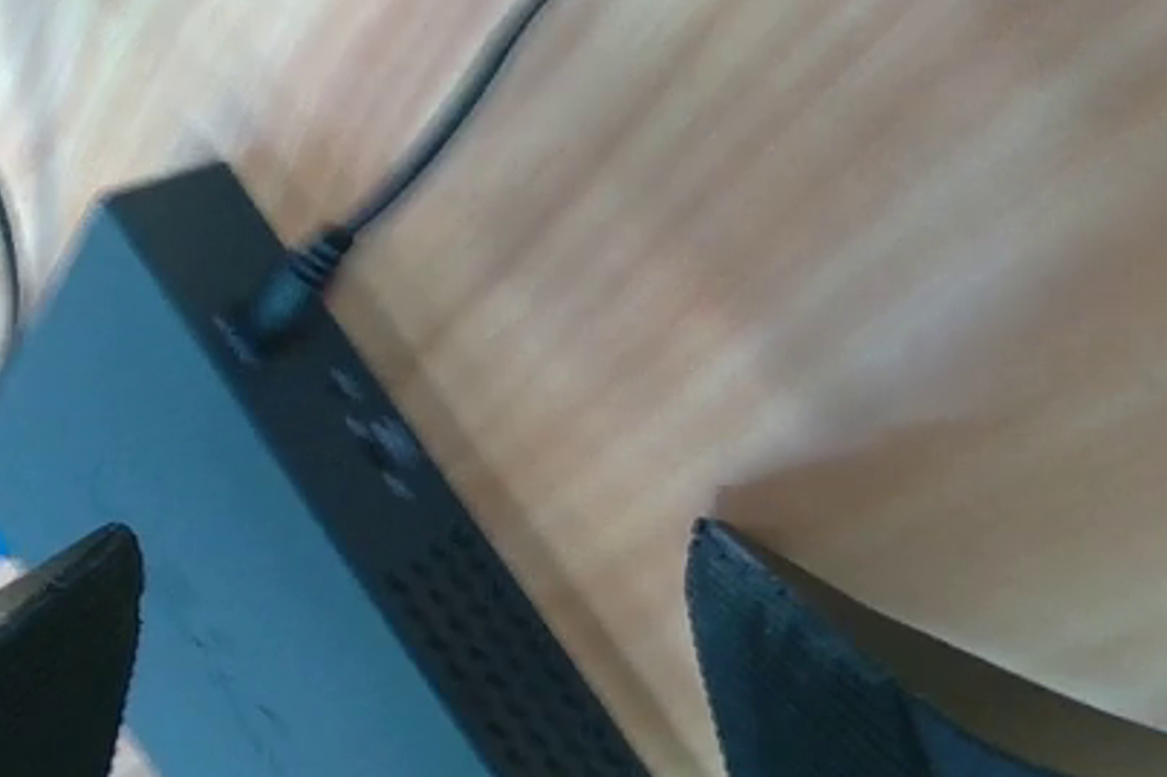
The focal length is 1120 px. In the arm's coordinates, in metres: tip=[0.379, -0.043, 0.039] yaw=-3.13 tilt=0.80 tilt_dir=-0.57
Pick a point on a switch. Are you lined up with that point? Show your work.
Switch: at (296, 735)
Where the gripper would land if lowered straight down: (531, 490)
Offset right in the picture: about -0.030 m
Offset up in the picture: about -0.048 m
Picture right, in the arm's axes = (cos(yaw), sin(yaw)) = (cos(-3.13), sin(-3.13)) = (-1.000, -0.012)
Picture up, in the arm's axes = (-sin(yaw), cos(yaw)) = (0.012, -1.000)
Move = offset right * picture right + offset up * picture up = -0.030 * (-1.000, -0.012) + (-0.048) * (0.012, -1.000) = (0.029, 0.048) m
Goal = tip + move = (0.379, -0.043) + (0.029, 0.048) = (0.408, 0.005) m
Distance to move = sqrt(0.029^2 + 0.048^2) = 0.056 m
Lined up (within 0.02 m)? 0.056 >= 0.02, so no
